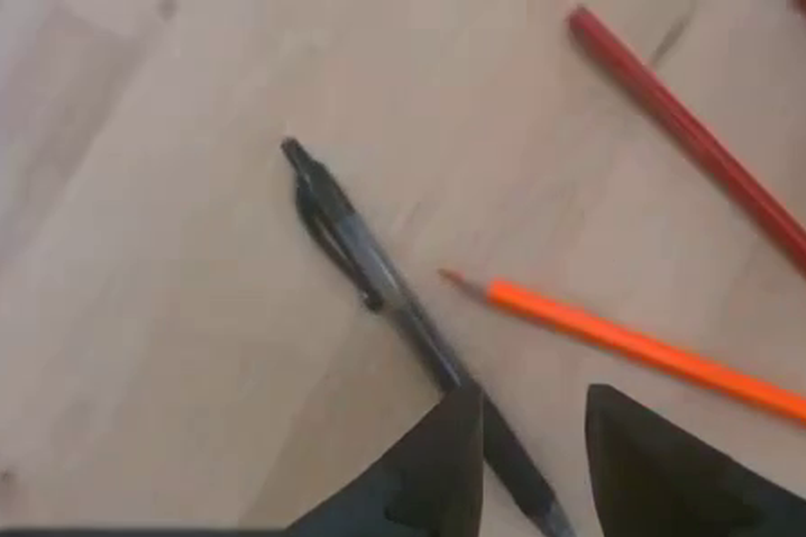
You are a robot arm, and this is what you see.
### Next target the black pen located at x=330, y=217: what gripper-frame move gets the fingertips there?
left by 2 inches; up by 1 inch; forward by 3 inches

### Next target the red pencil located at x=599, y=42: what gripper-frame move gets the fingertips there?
right by 1 inch; up by 3 inches; forward by 4 inches

